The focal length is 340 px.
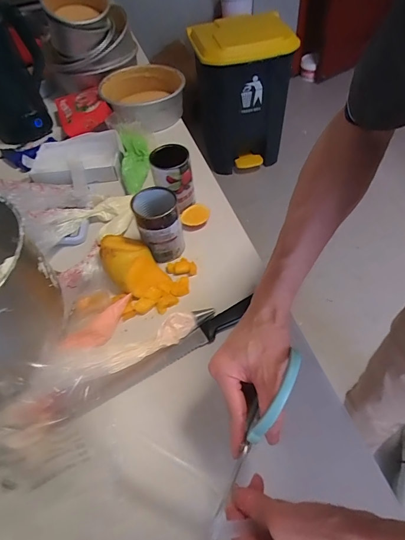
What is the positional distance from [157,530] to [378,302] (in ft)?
5.260

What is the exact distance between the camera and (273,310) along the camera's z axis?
0.348 m

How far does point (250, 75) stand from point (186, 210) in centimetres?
127.1

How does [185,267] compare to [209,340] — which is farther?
[185,267]

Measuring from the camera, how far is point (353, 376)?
65.55 inches

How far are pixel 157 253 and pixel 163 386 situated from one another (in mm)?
223

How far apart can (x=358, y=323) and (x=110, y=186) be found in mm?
1417

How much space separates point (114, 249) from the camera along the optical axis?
1.795 feet

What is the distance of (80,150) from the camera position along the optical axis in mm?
790

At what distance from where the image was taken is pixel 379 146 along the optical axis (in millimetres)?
387

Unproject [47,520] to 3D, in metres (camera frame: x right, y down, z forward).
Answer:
(-0.175, 0.283, 0.386)

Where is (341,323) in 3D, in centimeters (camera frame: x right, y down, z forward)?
(68.4, 26.3, 168.5)

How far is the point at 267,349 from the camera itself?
13.12 inches

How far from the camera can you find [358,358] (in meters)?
1.676

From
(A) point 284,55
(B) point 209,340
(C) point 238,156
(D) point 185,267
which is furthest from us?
(C) point 238,156

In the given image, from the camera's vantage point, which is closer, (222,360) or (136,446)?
(222,360)

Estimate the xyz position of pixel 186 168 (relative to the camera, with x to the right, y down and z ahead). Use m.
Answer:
(-0.029, -0.182, 0.610)

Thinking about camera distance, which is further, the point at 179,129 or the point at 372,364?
the point at 179,129

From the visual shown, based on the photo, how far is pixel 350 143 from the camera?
1.200 ft

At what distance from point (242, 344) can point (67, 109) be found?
825 mm

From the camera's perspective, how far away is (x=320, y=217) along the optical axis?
0.368 meters

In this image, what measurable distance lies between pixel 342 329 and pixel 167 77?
135.3 cm

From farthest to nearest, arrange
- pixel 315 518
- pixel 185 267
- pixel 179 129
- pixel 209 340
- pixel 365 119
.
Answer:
1. pixel 179 129
2. pixel 185 267
3. pixel 209 340
4. pixel 365 119
5. pixel 315 518
